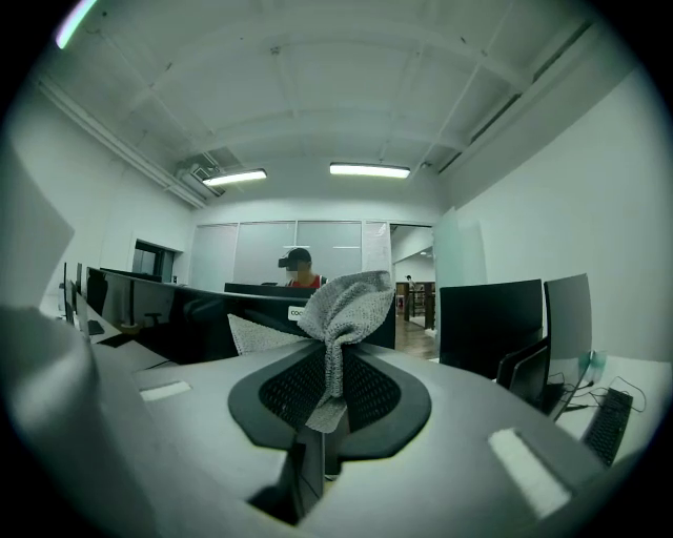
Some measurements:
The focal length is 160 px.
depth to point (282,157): 2.730 metres
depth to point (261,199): 2.845 metres
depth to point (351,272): 2.653 metres
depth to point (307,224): 2.769 metres
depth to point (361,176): 2.912 metres
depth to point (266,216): 2.791 metres
